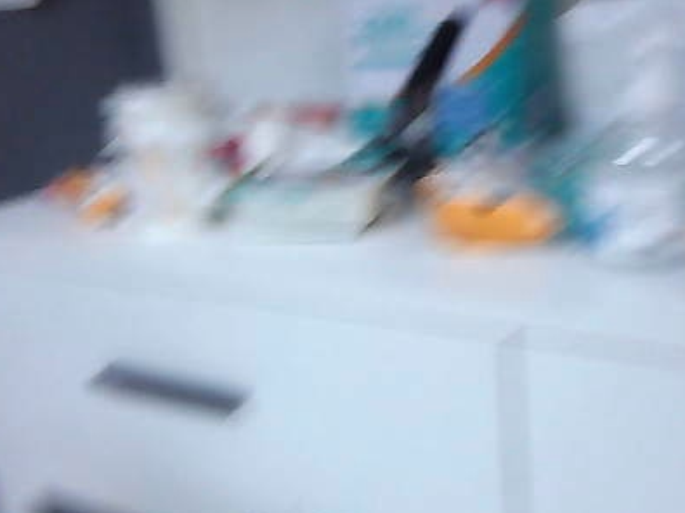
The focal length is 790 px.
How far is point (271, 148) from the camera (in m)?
0.88
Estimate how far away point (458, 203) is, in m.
0.58
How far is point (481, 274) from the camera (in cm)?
55.2
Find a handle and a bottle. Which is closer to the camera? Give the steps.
Handle: pixel (130, 380), depth: about 68.2 cm
Bottle: pixel (640, 184), depth: about 52.7 cm
Comparison: 52.7 < 68.2
Answer: bottle
